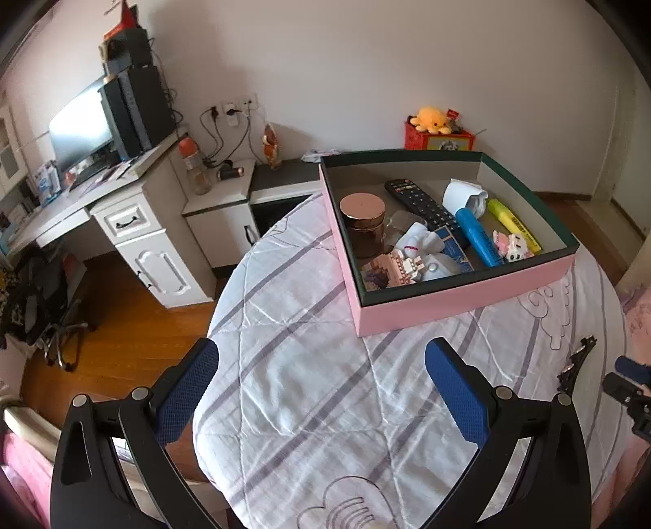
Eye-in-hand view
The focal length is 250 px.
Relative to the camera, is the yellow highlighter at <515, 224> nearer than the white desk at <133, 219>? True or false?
true
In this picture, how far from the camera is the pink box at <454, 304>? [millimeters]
188 millimeters
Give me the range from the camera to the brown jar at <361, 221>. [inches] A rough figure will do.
9 inches
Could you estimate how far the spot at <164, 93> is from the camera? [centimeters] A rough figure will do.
76 centimeters
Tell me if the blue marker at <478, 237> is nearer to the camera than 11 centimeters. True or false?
false
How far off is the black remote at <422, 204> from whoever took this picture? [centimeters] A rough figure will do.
29 centimeters
